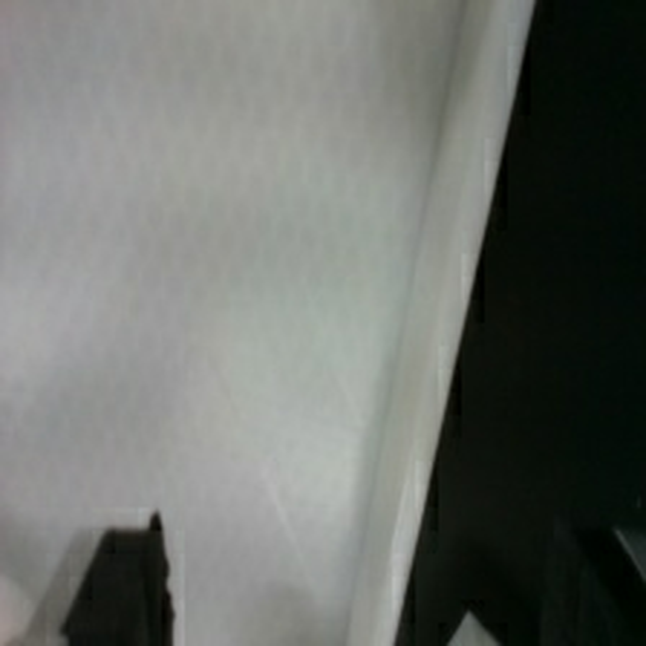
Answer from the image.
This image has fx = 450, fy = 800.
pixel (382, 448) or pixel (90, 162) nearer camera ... Pixel (90, 162)
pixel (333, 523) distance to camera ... 163 millimeters
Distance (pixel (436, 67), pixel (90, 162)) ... 99 millimeters
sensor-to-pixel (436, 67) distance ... 129 millimeters
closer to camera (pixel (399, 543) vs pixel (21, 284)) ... Pixel (21, 284)
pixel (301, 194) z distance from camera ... 135 millimeters
